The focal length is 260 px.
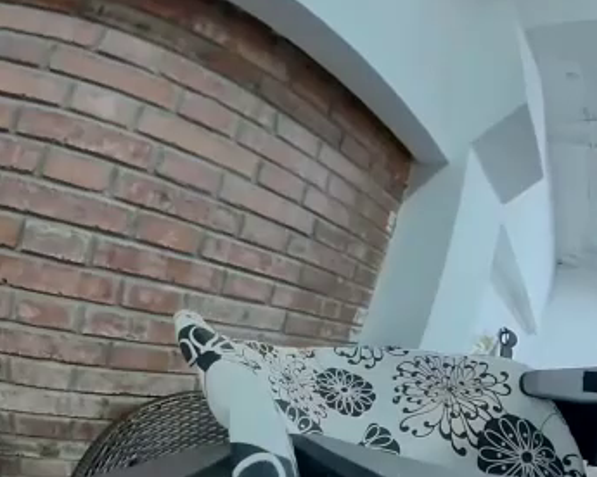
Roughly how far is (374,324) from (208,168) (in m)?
0.504

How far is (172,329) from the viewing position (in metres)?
0.402

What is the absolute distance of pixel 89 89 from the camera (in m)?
0.287

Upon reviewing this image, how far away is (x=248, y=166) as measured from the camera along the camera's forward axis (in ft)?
1.322

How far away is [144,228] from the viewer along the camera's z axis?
0.358 meters

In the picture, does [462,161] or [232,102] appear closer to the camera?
[232,102]

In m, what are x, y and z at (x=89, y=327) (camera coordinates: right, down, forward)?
(-0.349, 0.131, 0.341)

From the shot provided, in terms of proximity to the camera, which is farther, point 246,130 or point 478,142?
point 478,142

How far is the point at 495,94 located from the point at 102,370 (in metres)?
1.100

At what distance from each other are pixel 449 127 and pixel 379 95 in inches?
8.07

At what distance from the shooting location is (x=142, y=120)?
0.328m

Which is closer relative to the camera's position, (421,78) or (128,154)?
(128,154)

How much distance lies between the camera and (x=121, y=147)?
324 mm

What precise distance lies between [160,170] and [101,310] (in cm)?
24.1

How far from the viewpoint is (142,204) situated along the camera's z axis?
0.351 meters

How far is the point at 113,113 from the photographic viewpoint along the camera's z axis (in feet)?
1.012

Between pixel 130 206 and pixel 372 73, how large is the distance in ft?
1.461

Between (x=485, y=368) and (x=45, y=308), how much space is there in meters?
0.600

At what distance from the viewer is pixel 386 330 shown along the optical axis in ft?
1.932

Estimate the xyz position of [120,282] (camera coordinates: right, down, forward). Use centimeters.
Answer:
(-27.9, 5.8, 35.5)

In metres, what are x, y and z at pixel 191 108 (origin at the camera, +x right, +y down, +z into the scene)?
(-0.147, -0.190, 0.350)
